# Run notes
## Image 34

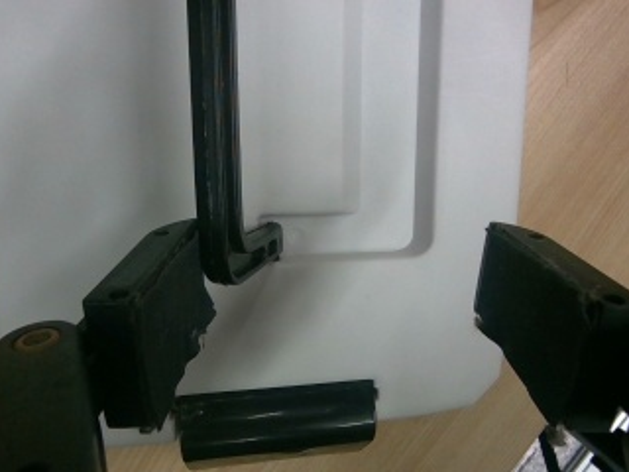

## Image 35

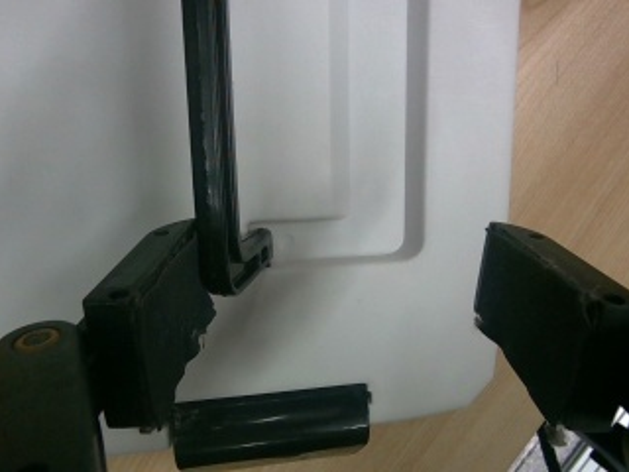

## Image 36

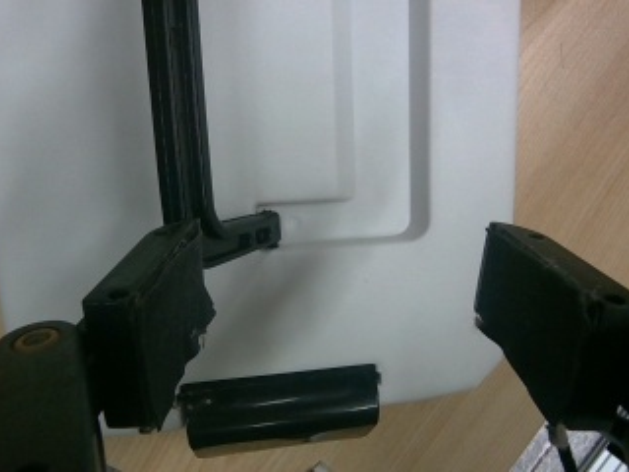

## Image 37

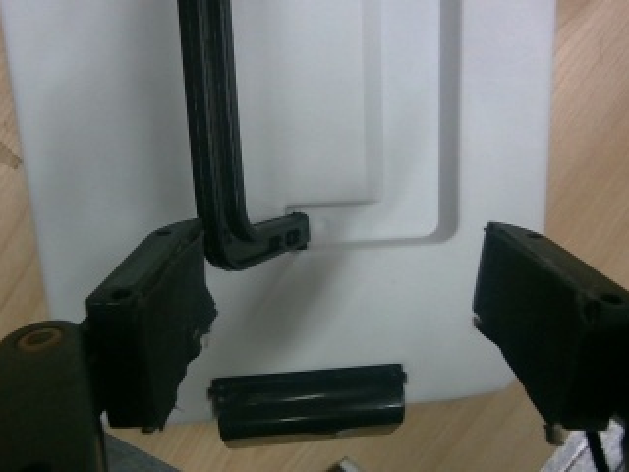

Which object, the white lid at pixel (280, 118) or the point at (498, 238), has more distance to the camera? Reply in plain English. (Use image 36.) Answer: From the camera's viewpoint, the farther of the white lid at pixel (280, 118) and the point at (498, 238) is the white lid at pixel (280, 118).
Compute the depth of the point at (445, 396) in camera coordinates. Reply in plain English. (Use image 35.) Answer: The z-distance from the camera to the point at (445, 396) is 15.9 centimetres.
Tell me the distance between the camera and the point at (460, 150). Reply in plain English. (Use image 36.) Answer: Measured from the camera, the point at (460, 150) is 14.8 centimetres away.
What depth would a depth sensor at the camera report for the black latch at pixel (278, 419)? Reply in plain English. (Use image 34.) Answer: From the lens, the black latch at pixel (278, 419) is about 14.3 centimetres away.
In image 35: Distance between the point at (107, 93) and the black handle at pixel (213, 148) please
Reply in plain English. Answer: The estimated distance from the black handle at pixel (213, 148) to the point at (107, 93) is 6.9 centimetres.
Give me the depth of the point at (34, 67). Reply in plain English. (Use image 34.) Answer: The distance from the camera to the point at (34, 67) is 12.2 centimetres.
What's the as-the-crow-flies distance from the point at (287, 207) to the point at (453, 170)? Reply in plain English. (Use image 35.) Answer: A string stretched from the point at (287, 207) to the point at (453, 170) would measure 5.8 centimetres.
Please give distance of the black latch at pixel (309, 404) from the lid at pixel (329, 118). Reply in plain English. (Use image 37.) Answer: As the crow flies, the black latch at pixel (309, 404) to the lid at pixel (329, 118) is 9.9 centimetres.
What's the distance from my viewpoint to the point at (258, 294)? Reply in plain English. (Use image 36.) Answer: Along the camera's viewing axis, the point at (258, 294) is 14.5 centimetres out.
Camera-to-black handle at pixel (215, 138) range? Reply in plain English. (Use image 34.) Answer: The distance between the lens and the black handle at pixel (215, 138) is 8.1 centimetres.
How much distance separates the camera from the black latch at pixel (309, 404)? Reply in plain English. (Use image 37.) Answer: The black latch at pixel (309, 404) sits 15.0 centimetres from the camera.
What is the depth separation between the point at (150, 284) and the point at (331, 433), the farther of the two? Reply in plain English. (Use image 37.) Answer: The distance from the camera to the point at (331, 433) minus the distance to the point at (150, 284) comes out to 8.4 centimetres.
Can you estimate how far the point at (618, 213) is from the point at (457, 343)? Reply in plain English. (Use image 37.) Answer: The point at (618, 213) lies at a distance from the point at (457, 343) of about 9.3 centimetres.
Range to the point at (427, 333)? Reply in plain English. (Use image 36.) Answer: The distance between the lens and the point at (427, 333) is 15.6 centimetres.
